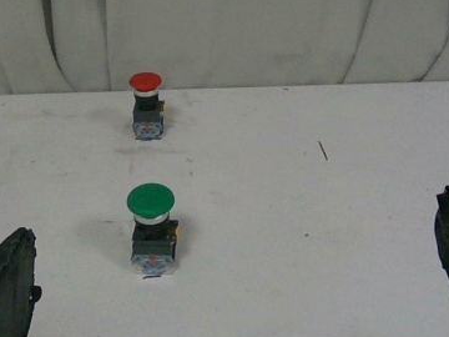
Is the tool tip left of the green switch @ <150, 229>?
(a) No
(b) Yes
(a)
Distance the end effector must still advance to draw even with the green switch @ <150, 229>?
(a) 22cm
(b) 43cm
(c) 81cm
(a)
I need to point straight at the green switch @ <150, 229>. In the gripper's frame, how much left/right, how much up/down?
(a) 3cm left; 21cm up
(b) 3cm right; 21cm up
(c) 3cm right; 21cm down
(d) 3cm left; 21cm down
(d)
